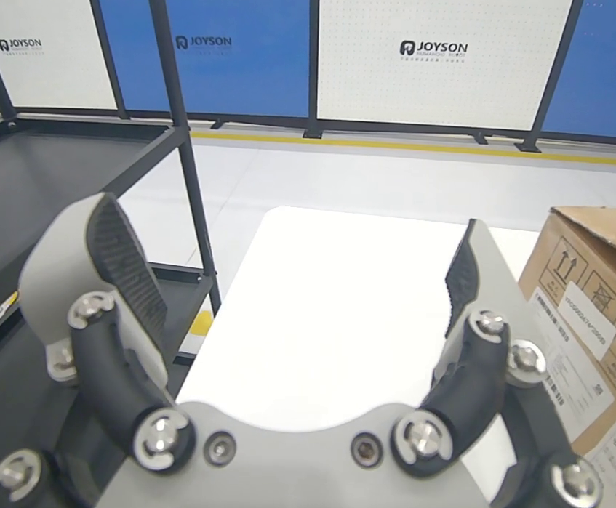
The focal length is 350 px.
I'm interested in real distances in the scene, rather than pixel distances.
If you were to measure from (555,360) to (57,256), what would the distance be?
0.34 m

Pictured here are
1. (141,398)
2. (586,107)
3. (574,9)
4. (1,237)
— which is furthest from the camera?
(586,107)

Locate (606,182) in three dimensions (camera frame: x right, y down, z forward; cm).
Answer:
(177.4, -41.9, 202.0)

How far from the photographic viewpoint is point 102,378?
6.7cm

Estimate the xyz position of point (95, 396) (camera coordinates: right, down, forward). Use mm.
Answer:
(-40, 27, 66)

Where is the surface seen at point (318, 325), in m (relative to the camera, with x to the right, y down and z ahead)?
(0.012, 0.078, 0.394)

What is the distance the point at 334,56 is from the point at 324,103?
0.32 metres

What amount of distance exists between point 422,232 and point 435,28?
2.07 m

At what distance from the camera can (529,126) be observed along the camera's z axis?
228.7cm

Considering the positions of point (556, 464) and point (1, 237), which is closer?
point (556, 464)

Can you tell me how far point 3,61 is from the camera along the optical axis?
7.485 ft

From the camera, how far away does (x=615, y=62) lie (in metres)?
1.95

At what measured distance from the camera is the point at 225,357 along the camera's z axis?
35.8 centimetres

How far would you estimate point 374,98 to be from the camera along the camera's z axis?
2293 millimetres

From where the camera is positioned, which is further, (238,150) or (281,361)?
(238,150)

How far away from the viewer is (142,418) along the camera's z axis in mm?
65

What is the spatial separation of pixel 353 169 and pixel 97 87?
2014 mm

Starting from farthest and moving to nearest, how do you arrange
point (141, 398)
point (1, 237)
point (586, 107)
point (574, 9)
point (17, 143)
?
point (586, 107) > point (574, 9) > point (17, 143) > point (1, 237) > point (141, 398)

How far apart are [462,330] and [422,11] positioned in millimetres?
2442

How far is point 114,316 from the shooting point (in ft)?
0.24

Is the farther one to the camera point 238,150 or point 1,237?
point 238,150

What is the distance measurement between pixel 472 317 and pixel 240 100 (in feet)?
8.57

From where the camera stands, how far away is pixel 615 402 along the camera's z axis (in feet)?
0.74
